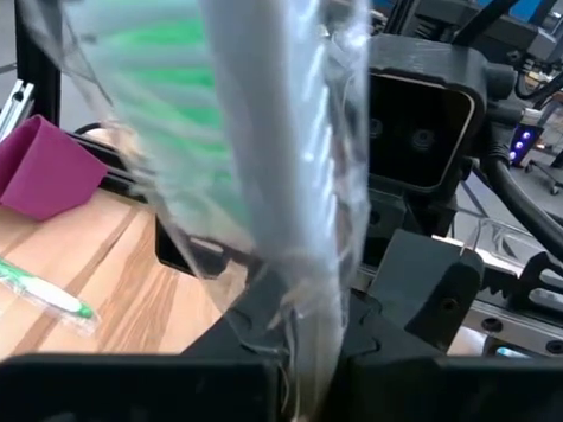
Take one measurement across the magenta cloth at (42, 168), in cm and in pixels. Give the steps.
Real span: about 9.3 cm
Edge pixels: (11, 207), (68, 137)
Span in the image = sqrt((68 - 11)^2 + (207 - 137)^2) = 90 px
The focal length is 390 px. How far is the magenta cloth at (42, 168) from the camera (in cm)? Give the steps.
Distance from the camera = focal length * real span / span in the image = 390 * 9.3 / 90 = 40.3 cm
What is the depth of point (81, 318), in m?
0.333
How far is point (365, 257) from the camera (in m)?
0.149
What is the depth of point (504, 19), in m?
0.164
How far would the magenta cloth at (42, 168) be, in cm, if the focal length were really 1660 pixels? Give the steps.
Distance from the camera = focal length * real span / span in the image = 1660 * 9.3 / 90 = 171.5 cm
